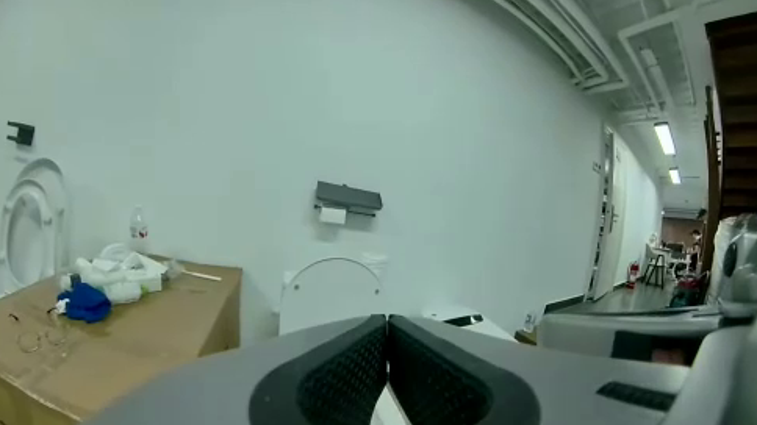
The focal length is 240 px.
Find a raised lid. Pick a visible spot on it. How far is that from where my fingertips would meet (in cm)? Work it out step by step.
Where the fingertips would meet: pixel (398, 305), depth ≈ 11.0 cm
Raised lid: pixel (335, 297), depth ≈ 74.9 cm
Forward = object depth - fingertip depth = 74.9 - 11.0 = 63.9 cm
Right of the fingertips ≈ -16.4 cm
Down from the fingertips ≈ 28.7 cm
Distance = √(forward² + right² + down²) = √(63.9² + (-16.4)² + 28.7²) = 71.9 cm
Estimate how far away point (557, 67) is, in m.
1.701
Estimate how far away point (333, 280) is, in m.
0.754
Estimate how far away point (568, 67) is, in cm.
176.2
